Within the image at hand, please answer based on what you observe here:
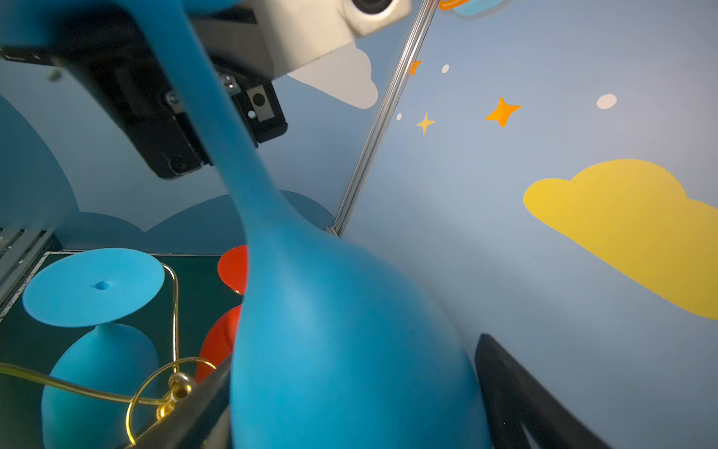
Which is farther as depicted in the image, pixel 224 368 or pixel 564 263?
pixel 564 263

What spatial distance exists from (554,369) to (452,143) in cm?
43.5

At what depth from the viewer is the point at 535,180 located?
44.2cm

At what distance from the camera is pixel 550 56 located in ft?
1.459

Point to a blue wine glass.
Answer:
[341, 350]

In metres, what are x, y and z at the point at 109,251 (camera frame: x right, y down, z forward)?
(-0.223, 0.038, 0.223)

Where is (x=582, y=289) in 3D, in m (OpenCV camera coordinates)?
(0.328, 0.118, 0.376)

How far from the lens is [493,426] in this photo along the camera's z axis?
0.238ft

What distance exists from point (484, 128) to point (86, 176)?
88.8 centimetres

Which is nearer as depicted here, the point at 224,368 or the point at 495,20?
the point at 224,368

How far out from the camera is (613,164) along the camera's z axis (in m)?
0.363

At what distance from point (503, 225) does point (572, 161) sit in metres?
0.142

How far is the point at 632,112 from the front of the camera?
352 millimetres

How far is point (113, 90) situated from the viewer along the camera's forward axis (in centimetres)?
9.3

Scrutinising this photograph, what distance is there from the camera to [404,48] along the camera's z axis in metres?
0.745

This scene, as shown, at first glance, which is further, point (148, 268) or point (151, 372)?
point (151, 372)

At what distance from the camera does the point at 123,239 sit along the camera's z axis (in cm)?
66.4

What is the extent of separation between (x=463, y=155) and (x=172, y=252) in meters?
0.824
